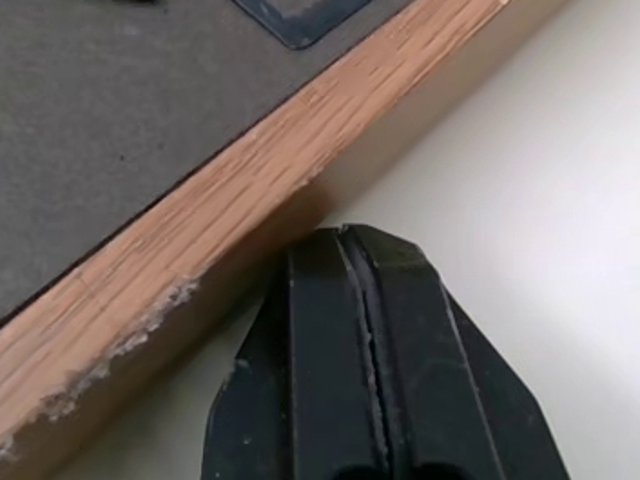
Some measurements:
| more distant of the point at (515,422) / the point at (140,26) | point at (140,26) |
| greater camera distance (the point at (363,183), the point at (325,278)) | point at (363,183) |
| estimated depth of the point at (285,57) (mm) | 90 |
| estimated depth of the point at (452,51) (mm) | 91 |
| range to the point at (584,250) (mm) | 108 |
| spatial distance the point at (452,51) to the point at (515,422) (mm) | 48 |
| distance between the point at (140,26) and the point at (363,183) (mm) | 39 |
